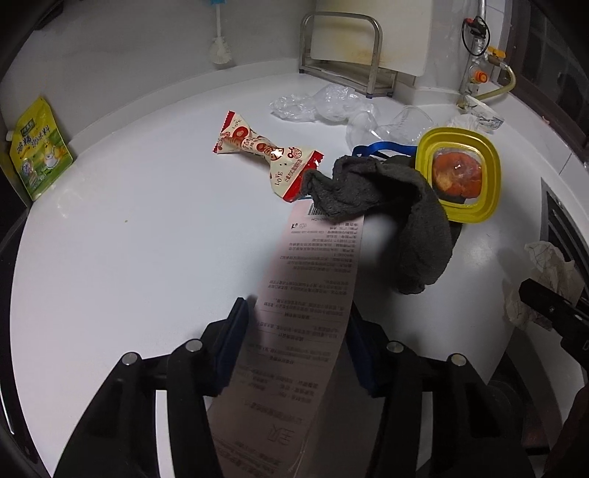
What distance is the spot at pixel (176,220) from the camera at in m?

The distance from the camera to the spot at pixel (176,220) is 0.163 m.

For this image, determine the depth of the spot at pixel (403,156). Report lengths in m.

Looking through the camera, the spot at pixel (403,156) is about 0.171 m away.

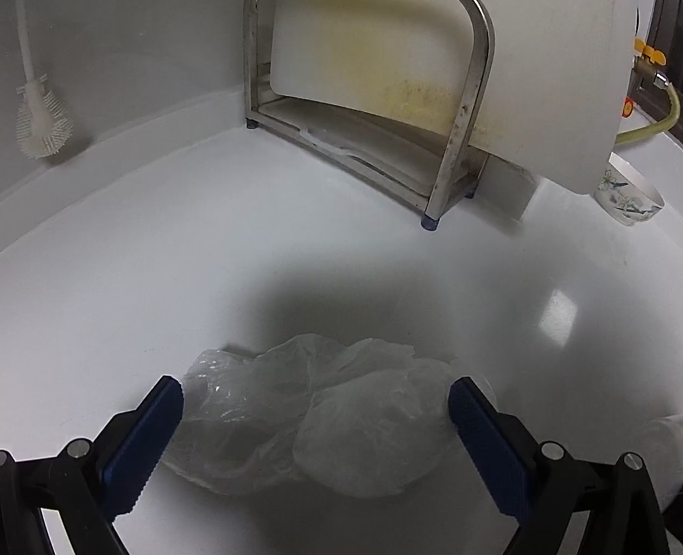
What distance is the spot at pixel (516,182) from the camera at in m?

The distance from the camera to the spot at pixel (516,182) is 0.242 m.

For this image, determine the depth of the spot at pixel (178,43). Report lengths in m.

Looking through the camera, the spot at pixel (178,43) is about 0.204 m away.

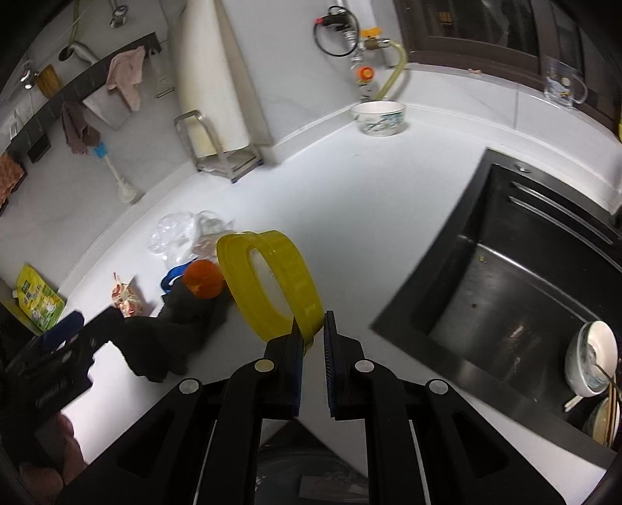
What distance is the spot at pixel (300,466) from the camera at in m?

The distance from the camera to the spot at pixel (300,466) is 0.131 m.

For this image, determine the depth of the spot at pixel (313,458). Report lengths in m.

Looking through the camera, the spot at pixel (313,458) is about 0.134 m away.

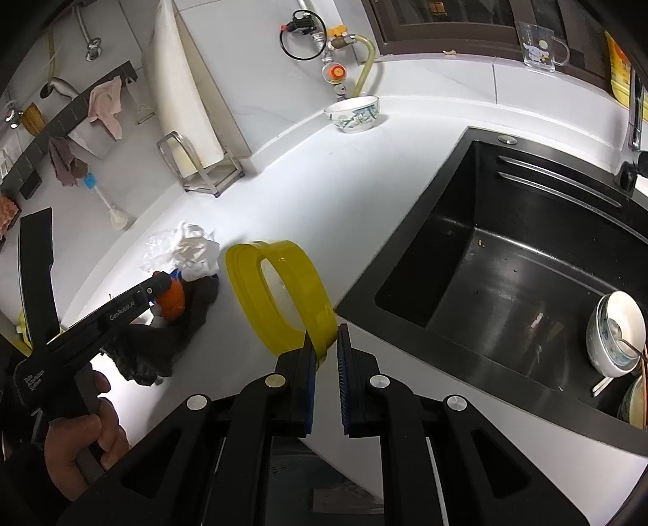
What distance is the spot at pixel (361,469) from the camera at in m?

The distance from the camera to the spot at pixel (361,469) is 0.122 m.

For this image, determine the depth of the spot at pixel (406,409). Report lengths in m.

Looking through the camera, the spot at pixel (406,409) is about 0.061 m away.

